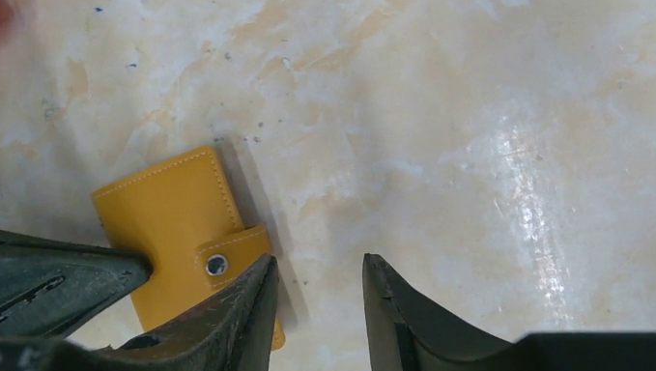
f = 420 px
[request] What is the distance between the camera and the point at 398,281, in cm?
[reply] roughly 11.1 centimeters
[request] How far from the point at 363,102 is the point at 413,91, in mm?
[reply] roughly 23 millimeters
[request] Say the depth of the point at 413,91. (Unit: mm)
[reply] roughly 192 millimeters
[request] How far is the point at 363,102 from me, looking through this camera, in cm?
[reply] roughly 19.8 centimeters
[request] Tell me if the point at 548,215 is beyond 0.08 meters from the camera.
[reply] yes
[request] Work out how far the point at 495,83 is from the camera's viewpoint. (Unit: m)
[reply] roughly 0.185 meters
